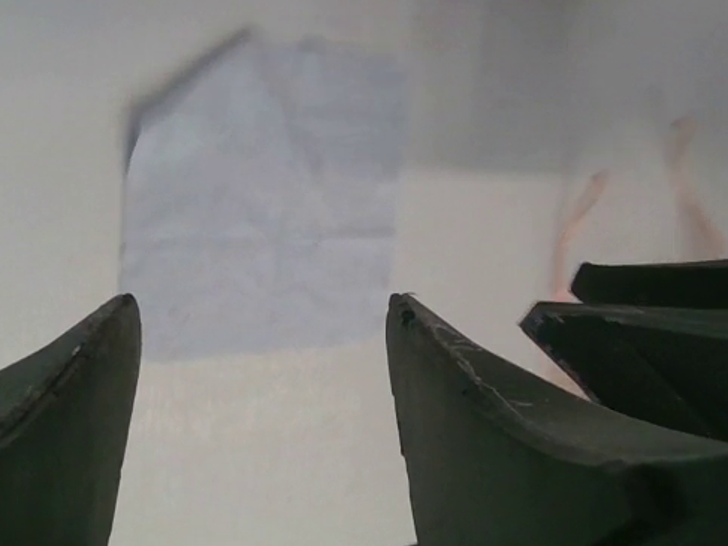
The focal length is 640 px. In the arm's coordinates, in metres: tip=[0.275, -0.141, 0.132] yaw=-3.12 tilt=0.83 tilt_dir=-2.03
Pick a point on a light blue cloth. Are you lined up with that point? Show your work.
Light blue cloth: at (263, 169)
Going straight down, the gripper lands at: (126, 230)
Gap right in the picture ≈ 0.061 m
Gap up in the picture ≈ 0.022 m
Picture right, in the arm's axes = (cos(yaw), sin(yaw)) = (cos(-3.12), sin(-3.12)) = (-1.000, -0.022)
Picture up, in the arm's axes = (-sin(yaw), cos(yaw)) = (0.022, -1.000)
Move = gap right * picture right + gap up * picture up = 0.061 * (-1.000, -0.022) + 0.022 * (0.022, -1.000) = (-0.061, -0.023) m
Target = tip + move = (0.275, -0.141) + (-0.061, -0.023) = (0.214, -0.164) m
Length of the move = sqrt((-0.061)^2 + (-0.023)^2) = 0.065 m
Lined up (within 0.02 m)? 0.065 >= 0.02, so no
